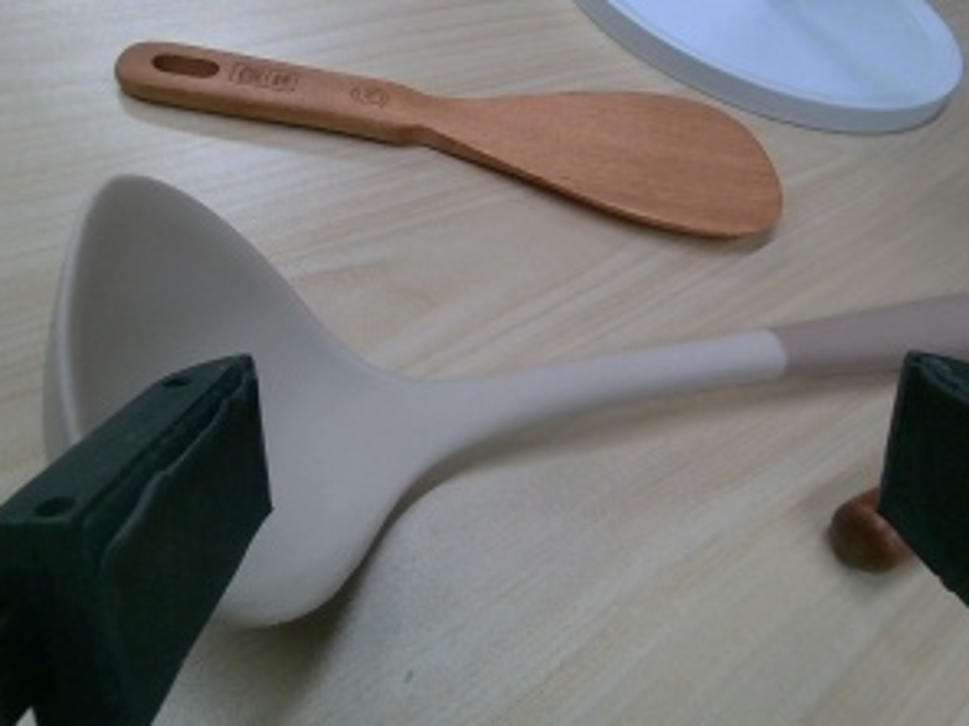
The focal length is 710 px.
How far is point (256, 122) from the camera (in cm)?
22.4
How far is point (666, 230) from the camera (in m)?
0.24
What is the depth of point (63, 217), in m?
0.19
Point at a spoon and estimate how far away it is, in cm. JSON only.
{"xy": [175, 299], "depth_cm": 13.8}
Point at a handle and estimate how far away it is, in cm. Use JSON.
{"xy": [188, 76], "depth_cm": 22.6}
